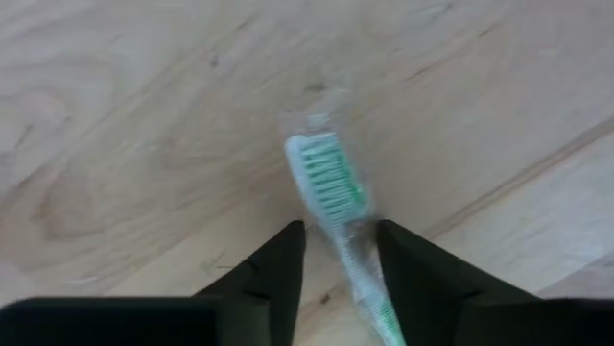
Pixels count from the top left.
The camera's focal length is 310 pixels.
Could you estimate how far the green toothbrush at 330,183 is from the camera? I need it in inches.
3.7 inches

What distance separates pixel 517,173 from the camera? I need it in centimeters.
9.5 centimeters

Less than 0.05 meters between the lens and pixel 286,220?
No

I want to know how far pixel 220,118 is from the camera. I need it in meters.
0.092 meters

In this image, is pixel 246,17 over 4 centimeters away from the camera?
Yes

